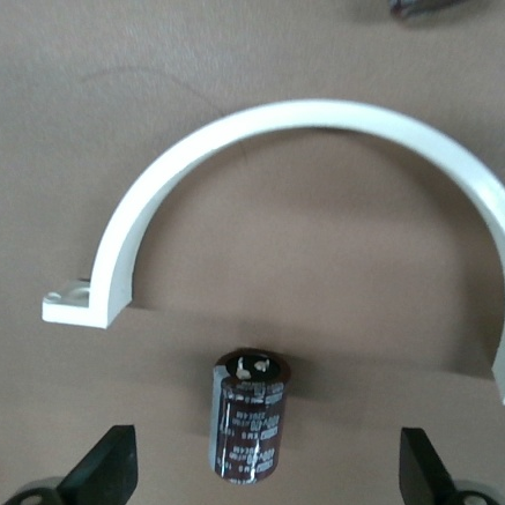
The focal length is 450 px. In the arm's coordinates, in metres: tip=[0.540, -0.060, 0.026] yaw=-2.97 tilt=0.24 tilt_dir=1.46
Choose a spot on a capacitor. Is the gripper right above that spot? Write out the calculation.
Capacitor: at (249, 420)
Where the gripper would land: (270, 436)
Error right in the image: about -0.008 m
Error up in the image: about 0.009 m
Image right, in the arm's axes = (cos(yaw), sin(yaw)) = (cos(-2.97), sin(-2.97)) = (-0.985, -0.171)
Image up, in the arm's axes = (-sin(yaw), cos(yaw)) = (0.171, -0.985)
Move = error right * image right + error up * image up = -0.008 * (-0.985, -0.171) + 0.009 * (0.171, -0.985) = (0.009, -0.007) m
Target = tip + move = (0.540, -0.060) + (0.009, -0.007) = (0.549, -0.067) m
Length of the move = sqrt(0.009^2 + (-0.007)^2) = 0.011 m
Lined up (within 0.02 m)? 0.011 < 0.02, so yes
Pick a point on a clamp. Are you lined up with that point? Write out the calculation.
Clamp: at (316, 116)
Where the gripper would land: (270, 436)
Error right in the image: about 0.018 m
Error up in the image: about 0.116 m
Image right, in the arm's axes = (cos(yaw), sin(yaw)) = (cos(-2.97), sin(-2.97)) = (-0.985, -0.171)
Image up, in the arm's axes = (-sin(yaw), cos(yaw)) = (0.171, -0.985)
Move = error right * image right + error up * image up = 0.018 * (-0.985, -0.171) + 0.116 * (0.171, -0.985) = (0.002, -0.117) m
Target = tip + move = (0.540, -0.060) + (0.002, -0.117) = (0.542, -0.177) m
Length of the move = sqrt(0.002^2 + (-0.117)^2) = 0.117 m
Lined up (within 0.02 m)? 0.117 >= 0.02, so no
